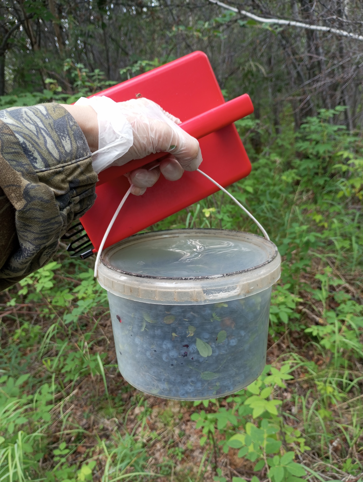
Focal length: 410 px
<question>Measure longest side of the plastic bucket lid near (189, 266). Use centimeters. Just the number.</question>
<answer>19.9</answer>
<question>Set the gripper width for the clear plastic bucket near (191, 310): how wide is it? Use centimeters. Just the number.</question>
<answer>17.8</answer>
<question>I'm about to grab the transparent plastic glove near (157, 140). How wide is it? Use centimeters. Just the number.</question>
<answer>9.6</answer>
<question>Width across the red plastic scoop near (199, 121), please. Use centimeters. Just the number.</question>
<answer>18.9</answer>
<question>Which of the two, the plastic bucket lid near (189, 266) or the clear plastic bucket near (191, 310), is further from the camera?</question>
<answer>plastic bucket lid</answer>
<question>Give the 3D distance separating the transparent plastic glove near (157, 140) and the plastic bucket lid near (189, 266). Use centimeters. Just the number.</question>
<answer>14.2</answer>
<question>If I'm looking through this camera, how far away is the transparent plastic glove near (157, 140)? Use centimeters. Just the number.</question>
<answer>42.4</answer>
